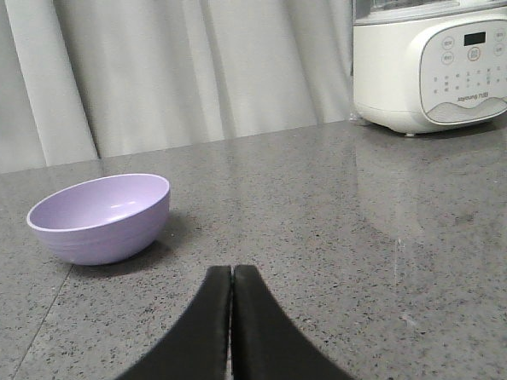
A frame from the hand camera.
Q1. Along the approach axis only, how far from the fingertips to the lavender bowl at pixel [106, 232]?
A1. ~21.6 centimetres.

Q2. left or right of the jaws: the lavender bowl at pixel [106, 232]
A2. Left.

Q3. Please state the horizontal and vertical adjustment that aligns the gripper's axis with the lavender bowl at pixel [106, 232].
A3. 10.3 centimetres left / 8.8 centimetres down.

